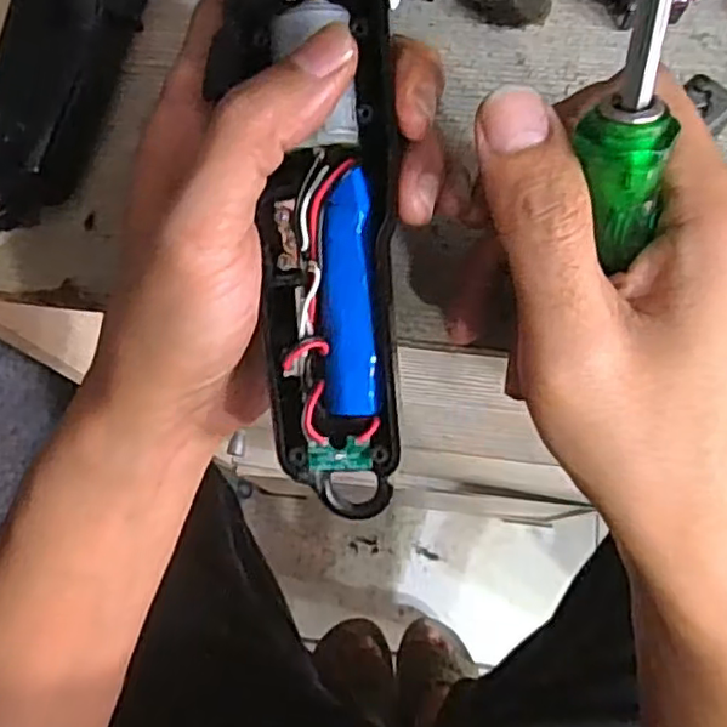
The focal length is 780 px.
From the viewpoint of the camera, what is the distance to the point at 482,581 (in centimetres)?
109.4

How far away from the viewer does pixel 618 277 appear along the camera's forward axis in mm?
202

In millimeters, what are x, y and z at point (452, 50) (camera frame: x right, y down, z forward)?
(35, -123, 298)

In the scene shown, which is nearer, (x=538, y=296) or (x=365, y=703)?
(x=538, y=296)

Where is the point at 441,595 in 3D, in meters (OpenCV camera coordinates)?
(0.105, 0.316, 1.108)

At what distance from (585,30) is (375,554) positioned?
0.94 meters

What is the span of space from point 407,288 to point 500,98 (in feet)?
0.33

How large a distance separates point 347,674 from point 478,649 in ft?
0.62

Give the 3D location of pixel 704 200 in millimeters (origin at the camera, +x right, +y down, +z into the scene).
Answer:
(84, -41, 194)

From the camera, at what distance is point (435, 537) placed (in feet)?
3.73

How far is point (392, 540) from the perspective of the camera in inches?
45.06

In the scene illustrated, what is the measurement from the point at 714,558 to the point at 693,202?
98mm

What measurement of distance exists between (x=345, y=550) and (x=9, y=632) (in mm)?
890

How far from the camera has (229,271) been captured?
7.87 inches

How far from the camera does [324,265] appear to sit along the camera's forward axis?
8.58 inches

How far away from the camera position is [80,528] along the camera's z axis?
0.852 feet

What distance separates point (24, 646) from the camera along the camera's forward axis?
0.28 metres

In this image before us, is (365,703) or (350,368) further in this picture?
(365,703)

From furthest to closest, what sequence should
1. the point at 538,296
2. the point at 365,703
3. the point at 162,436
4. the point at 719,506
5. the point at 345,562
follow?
the point at 345,562
the point at 365,703
the point at 162,436
the point at 719,506
the point at 538,296

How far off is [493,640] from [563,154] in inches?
38.32

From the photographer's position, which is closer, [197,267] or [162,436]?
[197,267]

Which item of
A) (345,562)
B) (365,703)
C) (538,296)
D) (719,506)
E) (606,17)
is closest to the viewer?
(538,296)

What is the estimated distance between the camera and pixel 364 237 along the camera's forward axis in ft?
0.70
